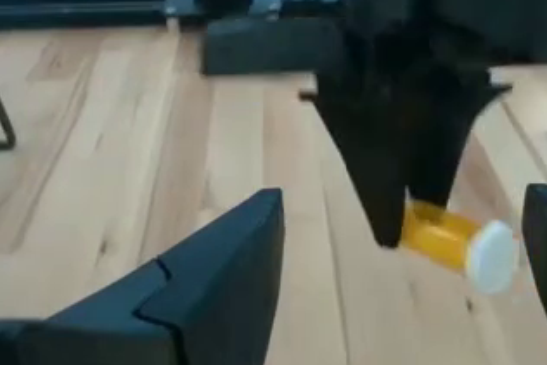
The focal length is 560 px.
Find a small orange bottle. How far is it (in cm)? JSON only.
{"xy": [475, 248], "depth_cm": 22.4}
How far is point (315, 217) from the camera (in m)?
0.392
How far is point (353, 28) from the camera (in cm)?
22.1
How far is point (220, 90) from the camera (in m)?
0.520
